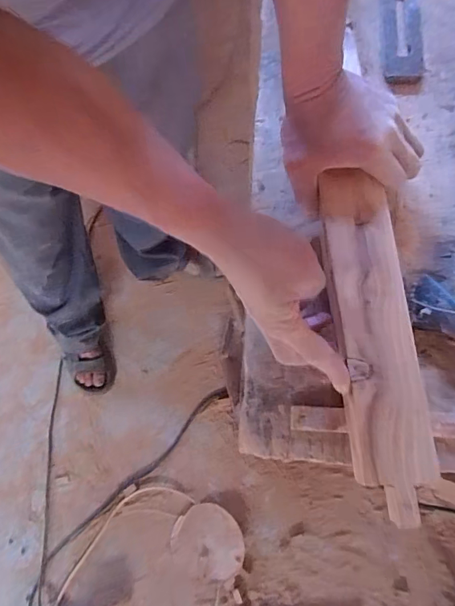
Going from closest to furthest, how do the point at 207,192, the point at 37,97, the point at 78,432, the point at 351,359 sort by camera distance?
the point at 37,97
the point at 207,192
the point at 351,359
the point at 78,432

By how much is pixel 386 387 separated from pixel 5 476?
3.363ft

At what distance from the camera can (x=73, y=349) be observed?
3.578 ft

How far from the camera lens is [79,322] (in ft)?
3.366

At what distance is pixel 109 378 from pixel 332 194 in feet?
2.793

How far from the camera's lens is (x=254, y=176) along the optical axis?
0.486m

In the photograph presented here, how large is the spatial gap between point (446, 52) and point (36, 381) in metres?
1.091

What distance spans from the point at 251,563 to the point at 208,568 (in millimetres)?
95

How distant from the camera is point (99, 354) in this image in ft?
3.603

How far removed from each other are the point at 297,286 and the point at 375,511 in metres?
0.860

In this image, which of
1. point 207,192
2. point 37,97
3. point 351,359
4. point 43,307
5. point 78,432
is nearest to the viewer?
point 37,97

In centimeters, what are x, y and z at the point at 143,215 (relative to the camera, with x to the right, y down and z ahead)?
(-5.6, -5.9, 29.7)

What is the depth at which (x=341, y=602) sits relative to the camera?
95.2 centimetres

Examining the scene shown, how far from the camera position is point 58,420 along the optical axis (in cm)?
110.8

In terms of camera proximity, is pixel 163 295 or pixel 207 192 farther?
pixel 163 295

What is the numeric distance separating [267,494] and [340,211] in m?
0.821

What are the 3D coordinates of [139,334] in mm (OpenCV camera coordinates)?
(-225, 81, 1137)

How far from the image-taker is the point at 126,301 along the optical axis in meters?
1.142

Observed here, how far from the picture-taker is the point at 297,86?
0.372 m

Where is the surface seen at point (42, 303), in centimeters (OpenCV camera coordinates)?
(-40.9, 0.1, 98.5)

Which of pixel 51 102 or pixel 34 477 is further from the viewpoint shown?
pixel 34 477

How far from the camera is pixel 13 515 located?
1045mm

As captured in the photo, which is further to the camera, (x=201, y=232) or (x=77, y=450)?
(x=77, y=450)
